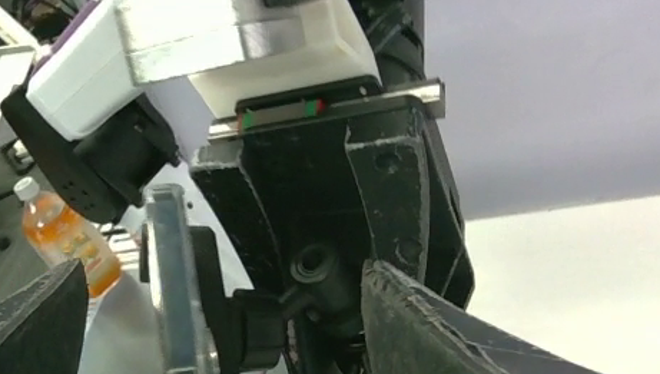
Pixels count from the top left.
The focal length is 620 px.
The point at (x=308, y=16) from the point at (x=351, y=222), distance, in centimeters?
7.5 centimeters
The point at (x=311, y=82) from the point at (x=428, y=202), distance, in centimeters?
5.4 centimeters
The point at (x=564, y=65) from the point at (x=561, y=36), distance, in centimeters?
3.4 centimeters
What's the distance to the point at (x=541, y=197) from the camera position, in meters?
0.812 meters
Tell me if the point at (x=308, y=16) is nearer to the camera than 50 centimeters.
yes
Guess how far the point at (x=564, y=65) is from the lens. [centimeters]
69.4 centimeters
